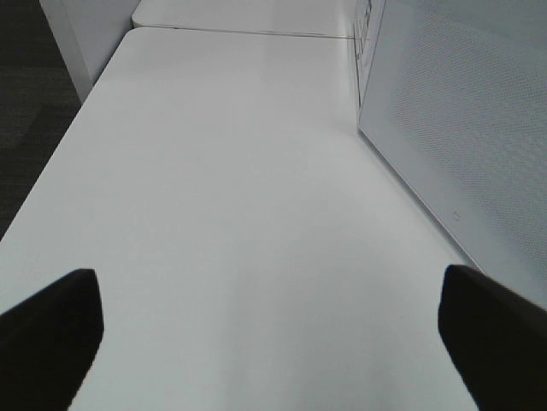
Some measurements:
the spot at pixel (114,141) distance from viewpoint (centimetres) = 51.0
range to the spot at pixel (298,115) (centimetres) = 54.0
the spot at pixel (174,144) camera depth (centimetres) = 50.6
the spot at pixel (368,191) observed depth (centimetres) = 45.8
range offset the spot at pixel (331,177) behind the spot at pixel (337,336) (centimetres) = 11.6
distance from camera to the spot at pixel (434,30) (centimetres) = 35.1
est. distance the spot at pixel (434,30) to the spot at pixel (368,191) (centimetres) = 17.4
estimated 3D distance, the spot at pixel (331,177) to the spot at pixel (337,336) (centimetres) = 17.9
